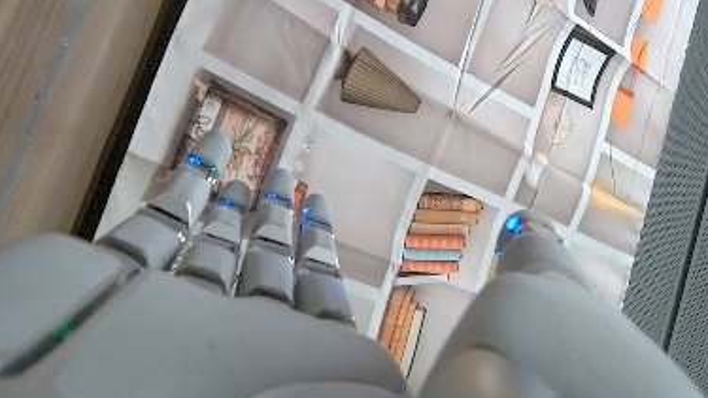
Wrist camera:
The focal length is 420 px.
What is the distance between the camera and pixel x=387, y=146? [inches] Roughly is fine. Leave out the unit.
Answer: 25
What is the distance between the camera and pixel x=304, y=140? [inches] Roughly is fine. Leave out the unit.
Answer: 23
What is the distance between the camera and pixel x=29, y=159? [inches] Roughly is fine. Leave out the unit.
Answer: 13
What is the distance between the camera and pixel x=440, y=334? [inches] Roughly is fine. Leave out the unit.
Answer: 26
